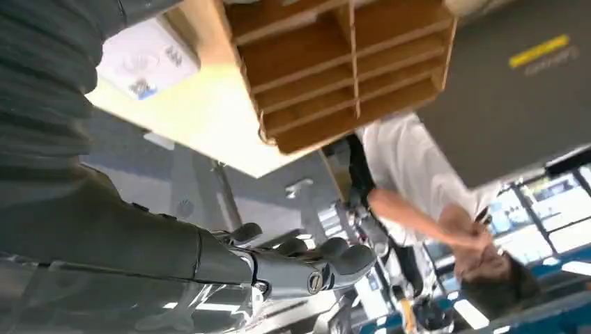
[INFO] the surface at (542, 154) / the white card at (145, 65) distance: 44.3 cm
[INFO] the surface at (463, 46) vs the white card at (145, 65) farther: The surface at (463, 46)
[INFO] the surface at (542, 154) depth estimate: 34.8 cm
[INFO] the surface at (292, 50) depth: 28.1 cm
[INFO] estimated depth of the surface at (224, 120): 47.4 cm
